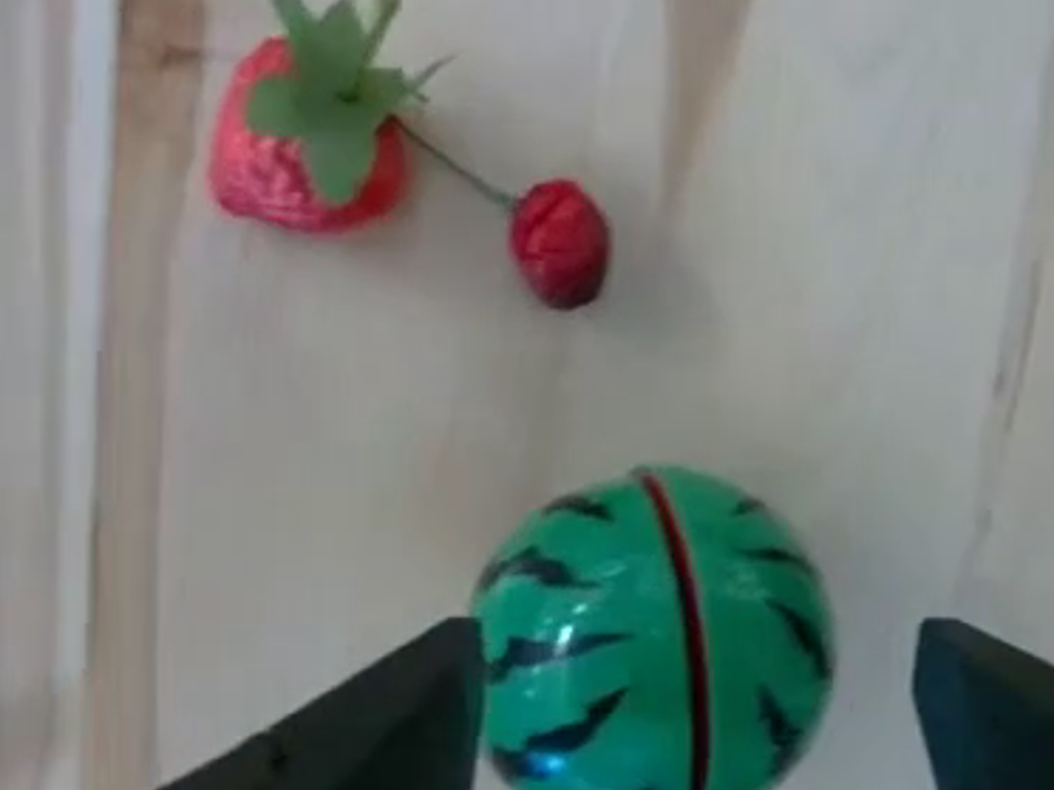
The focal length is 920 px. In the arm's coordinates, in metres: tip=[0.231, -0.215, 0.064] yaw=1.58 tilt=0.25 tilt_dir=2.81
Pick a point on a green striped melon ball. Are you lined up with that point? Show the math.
Green striped melon ball: at (650, 655)
Going straight down, the gripper lands at: (697, 626)
Offset right in the image ≈ -0.006 m
Offset up in the image ≈ -0.004 m
Image right, in the arm's axes = (cos(yaw), sin(yaw)) = (cos(1.58), sin(1.58)) = (-0.009, 1.000)
Image up, in the arm's axes = (-sin(yaw), cos(yaw)) = (-1.000, -0.009)
Move = offset right × image right + offset up × image up = -0.006 × (-0.009, 1.000) + (-0.004) × (-1.000, -0.009) = (0.004, -0.006) m
New position = tip + move = (0.231, -0.215) + (0.004, -0.006) = (0.235, -0.221) m
Distance to move = √(0.004² + (-0.006)²) = 0.007 m
Lined up (within 0.02 m)? 0.007 < 0.02, so yes
